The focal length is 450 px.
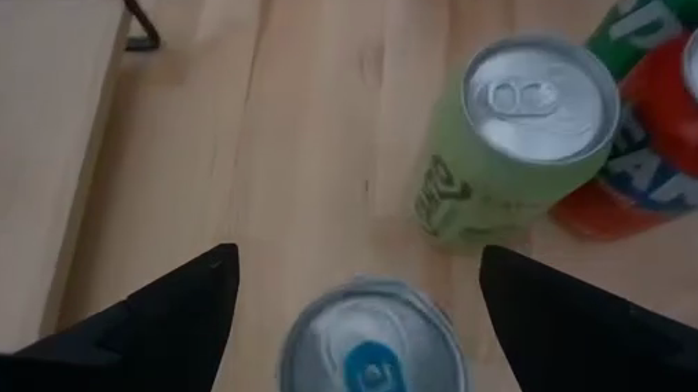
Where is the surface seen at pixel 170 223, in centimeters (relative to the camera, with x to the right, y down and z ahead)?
(-11.2, 1.7, 27.3)

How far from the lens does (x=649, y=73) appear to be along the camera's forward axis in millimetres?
176

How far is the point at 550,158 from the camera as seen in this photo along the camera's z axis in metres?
0.153

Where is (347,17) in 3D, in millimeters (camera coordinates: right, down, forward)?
(-1, -131, 323)

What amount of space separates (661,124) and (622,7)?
9.2cm

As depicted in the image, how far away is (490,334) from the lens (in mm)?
249

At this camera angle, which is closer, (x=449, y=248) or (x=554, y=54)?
(x=554, y=54)

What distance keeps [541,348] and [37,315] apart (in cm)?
23.3

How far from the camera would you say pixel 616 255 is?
0.861 ft

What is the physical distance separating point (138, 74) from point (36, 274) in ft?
0.515

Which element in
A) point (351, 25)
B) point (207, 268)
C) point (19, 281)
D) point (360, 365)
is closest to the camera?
point (207, 268)

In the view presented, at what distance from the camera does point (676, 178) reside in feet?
0.586

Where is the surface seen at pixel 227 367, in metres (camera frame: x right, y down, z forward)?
(-0.068, 0.096, 0.245)

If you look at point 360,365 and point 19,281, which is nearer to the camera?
point 360,365

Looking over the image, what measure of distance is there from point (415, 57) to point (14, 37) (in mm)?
261

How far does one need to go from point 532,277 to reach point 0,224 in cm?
26.4

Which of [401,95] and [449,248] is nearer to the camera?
[449,248]

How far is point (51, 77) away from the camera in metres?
0.257

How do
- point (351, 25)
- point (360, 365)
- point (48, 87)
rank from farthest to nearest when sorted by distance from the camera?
point (351, 25)
point (48, 87)
point (360, 365)

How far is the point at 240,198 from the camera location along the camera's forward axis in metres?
0.278

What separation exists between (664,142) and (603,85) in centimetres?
3.6

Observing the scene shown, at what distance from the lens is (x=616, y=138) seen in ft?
0.628

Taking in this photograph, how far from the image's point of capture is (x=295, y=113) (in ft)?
0.975
